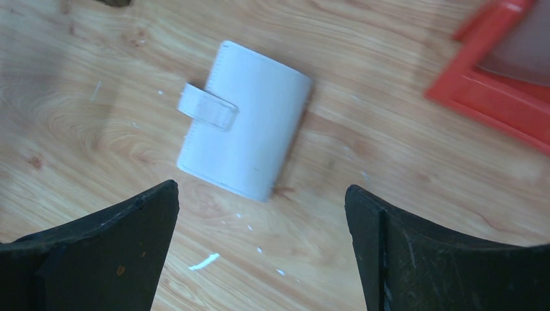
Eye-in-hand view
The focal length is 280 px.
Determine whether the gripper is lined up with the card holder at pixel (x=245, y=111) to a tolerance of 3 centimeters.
yes
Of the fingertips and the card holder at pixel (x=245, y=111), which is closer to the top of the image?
the card holder at pixel (x=245, y=111)
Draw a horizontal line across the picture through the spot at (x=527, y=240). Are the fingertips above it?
yes
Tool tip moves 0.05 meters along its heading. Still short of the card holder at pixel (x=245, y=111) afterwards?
yes
